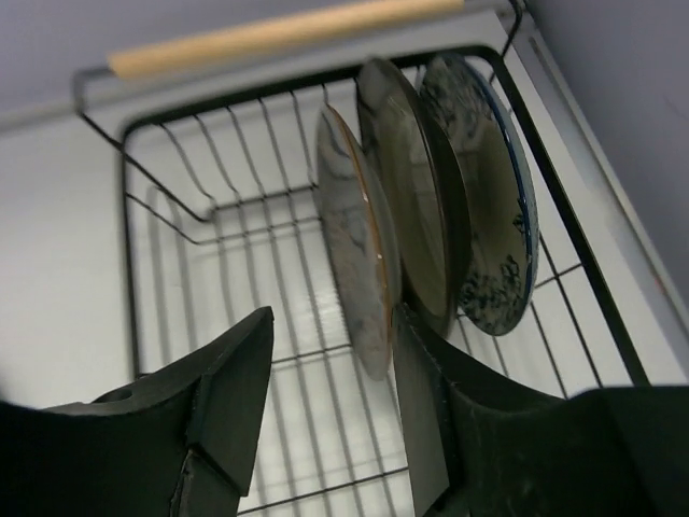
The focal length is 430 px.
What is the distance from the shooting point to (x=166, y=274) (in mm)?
434

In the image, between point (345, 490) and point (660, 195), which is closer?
point (345, 490)

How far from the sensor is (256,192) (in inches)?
18.17

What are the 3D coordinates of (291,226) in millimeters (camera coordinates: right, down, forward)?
(-58, -37, 449)

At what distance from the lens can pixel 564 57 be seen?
1.661 feet

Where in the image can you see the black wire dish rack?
(129, 214)

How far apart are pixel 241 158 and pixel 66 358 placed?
0.268 m

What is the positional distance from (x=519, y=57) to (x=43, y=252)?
586 millimetres

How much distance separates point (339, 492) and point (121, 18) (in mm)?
499

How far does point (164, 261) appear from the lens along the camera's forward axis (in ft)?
1.440

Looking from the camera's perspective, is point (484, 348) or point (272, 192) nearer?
point (484, 348)

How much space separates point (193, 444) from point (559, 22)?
1.973 feet

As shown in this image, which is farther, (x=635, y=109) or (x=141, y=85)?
(x=141, y=85)

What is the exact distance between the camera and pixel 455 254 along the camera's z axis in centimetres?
23.8

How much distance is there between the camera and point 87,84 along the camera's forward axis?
18.94 inches

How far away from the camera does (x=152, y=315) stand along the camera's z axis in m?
0.422

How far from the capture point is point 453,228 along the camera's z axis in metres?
0.234

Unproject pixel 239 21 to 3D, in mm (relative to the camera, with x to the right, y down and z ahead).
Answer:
(-117, -262, 459)
